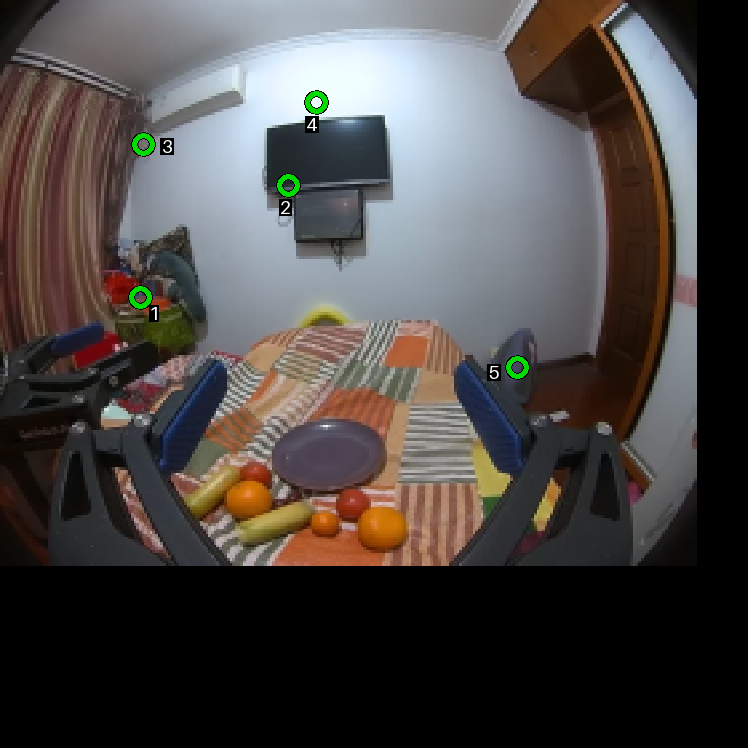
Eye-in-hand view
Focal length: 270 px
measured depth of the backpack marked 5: 4 feet
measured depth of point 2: 5 feet
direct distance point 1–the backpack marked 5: 8 feet
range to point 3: 5 feet
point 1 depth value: 5 feet
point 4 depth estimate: 5 feet
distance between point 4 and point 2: 2 feet
